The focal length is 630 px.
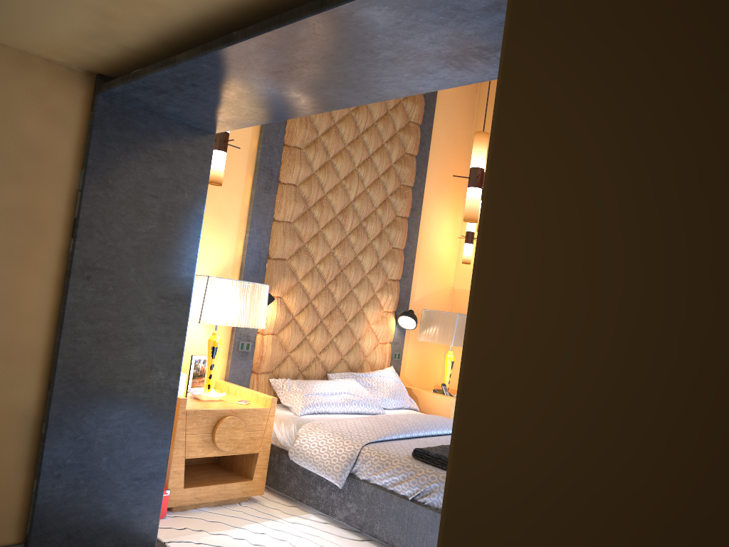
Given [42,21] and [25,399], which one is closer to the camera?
[42,21]

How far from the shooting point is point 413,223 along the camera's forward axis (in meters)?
5.96

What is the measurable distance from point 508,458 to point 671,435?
0.41ft

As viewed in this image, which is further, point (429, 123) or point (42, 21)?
point (429, 123)

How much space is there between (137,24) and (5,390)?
154 cm

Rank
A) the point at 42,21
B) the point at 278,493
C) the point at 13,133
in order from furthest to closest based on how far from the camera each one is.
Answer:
the point at 278,493, the point at 13,133, the point at 42,21

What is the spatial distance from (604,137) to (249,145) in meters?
4.45

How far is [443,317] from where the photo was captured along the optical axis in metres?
5.71

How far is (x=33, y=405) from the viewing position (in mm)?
2632

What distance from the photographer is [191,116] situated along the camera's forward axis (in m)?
2.84

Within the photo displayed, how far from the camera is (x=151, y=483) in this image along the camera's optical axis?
2.99 metres

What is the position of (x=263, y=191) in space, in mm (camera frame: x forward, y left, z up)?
(4746, 758, 713)

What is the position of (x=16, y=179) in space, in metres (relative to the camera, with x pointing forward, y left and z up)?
(2.53, 1.40, 0.43)

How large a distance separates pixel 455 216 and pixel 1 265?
15.4 feet

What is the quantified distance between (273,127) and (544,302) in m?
4.53

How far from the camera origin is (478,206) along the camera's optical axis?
3.70 metres

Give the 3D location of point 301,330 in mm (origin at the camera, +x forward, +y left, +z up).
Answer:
(5080, 507, -349)

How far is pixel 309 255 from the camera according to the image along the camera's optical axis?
5.07m

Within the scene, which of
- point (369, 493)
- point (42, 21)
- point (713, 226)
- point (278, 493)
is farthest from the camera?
point (278, 493)

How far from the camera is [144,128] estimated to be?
9.32 feet

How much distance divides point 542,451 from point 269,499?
159 inches

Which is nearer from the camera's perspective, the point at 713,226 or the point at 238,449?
the point at 713,226

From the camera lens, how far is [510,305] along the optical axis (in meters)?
0.50
